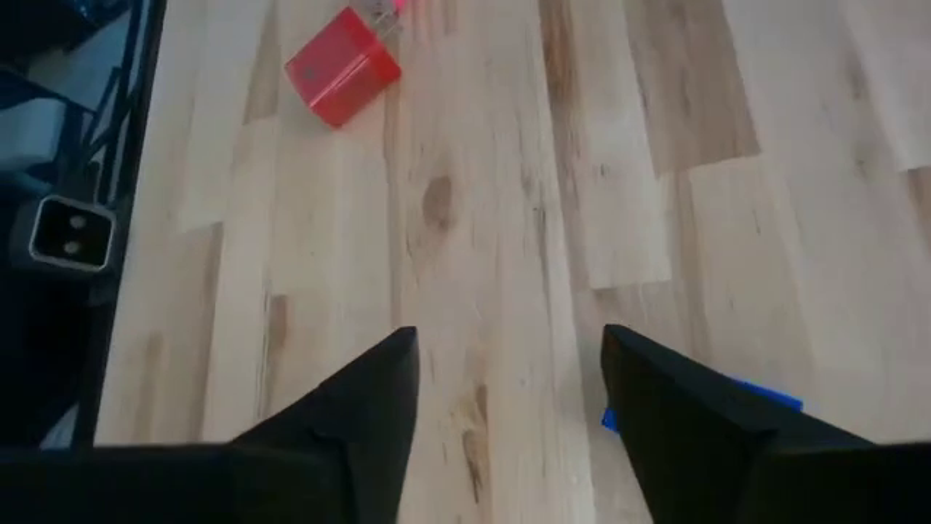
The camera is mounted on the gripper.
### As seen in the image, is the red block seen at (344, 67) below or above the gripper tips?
above

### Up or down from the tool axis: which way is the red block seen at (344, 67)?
up

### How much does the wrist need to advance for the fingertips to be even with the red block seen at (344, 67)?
19.3 cm

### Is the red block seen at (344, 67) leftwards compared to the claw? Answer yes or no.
yes

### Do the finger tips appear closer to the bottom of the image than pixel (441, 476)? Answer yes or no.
no

